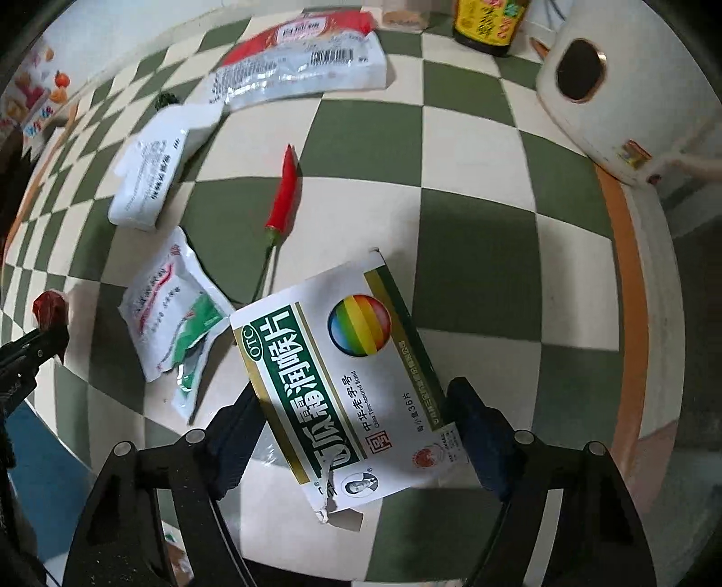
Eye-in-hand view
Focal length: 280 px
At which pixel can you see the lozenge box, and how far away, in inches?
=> (x=342, y=384), 4 inches
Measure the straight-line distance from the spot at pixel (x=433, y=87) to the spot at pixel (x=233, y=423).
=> 9 inches
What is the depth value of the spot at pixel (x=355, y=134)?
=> 5 inches
